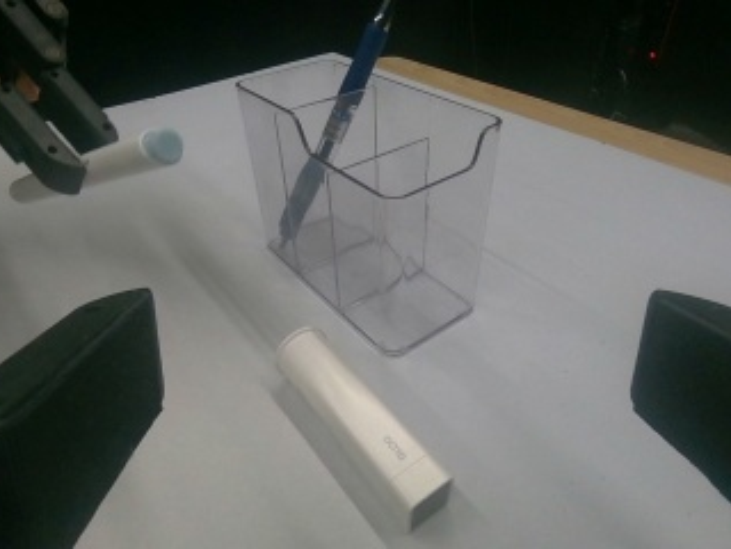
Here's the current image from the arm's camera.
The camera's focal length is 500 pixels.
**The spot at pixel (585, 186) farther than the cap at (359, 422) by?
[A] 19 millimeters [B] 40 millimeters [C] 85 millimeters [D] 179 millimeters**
D

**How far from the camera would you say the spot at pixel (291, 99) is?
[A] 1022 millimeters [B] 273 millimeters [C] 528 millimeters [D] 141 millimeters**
B

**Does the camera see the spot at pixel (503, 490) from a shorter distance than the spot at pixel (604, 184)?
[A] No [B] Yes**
B

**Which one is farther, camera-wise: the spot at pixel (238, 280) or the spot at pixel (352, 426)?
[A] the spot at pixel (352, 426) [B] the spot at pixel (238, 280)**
B

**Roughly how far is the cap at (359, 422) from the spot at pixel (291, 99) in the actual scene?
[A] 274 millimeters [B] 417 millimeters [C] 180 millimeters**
C

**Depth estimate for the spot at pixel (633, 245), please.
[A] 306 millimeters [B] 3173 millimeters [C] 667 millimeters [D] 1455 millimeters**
A

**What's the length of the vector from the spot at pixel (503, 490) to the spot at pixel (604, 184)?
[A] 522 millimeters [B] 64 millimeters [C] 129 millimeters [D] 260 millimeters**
D

